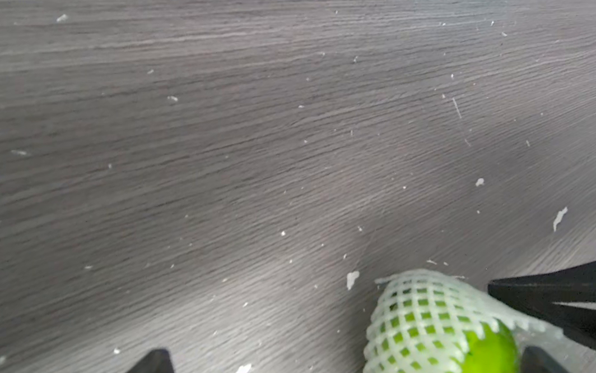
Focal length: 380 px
Prompt: So how much further back is the point at (x=509, y=17) than the point at (x=333, y=361), then?
Response: 12.8cm

Prompt: Please report the distance between the lens and the point at (x=43, y=120).
Response: 16.2cm

Prompt: What's the distance to the point at (x=218, y=328) from the camera position?
Response: 18.3cm

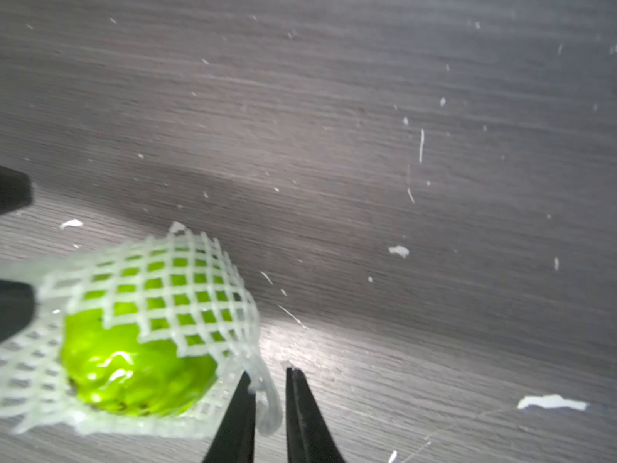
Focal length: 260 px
Prompt: Please report the distance between the lens and the point at (x=325, y=188).
Response: 15.3cm

Prompt: What's the distance to the point at (x=416, y=178) from the camera position?
Response: 15.2cm

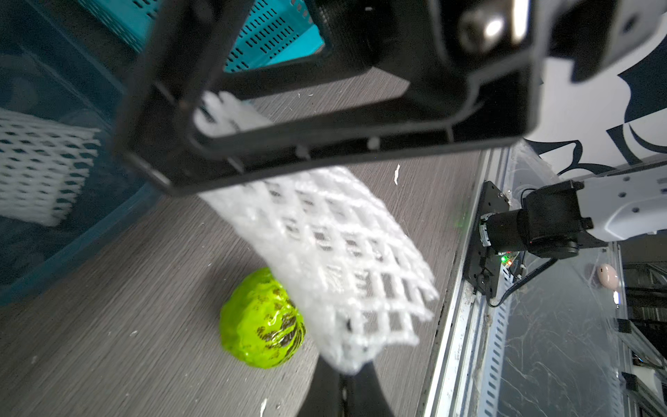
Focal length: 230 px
Prompt: Please report the distance between the lens and the point at (x=79, y=113).
Response: 19.7cm

Prompt: What's the distance to the point at (x=118, y=332) from the camera position?
Response: 18.3cm

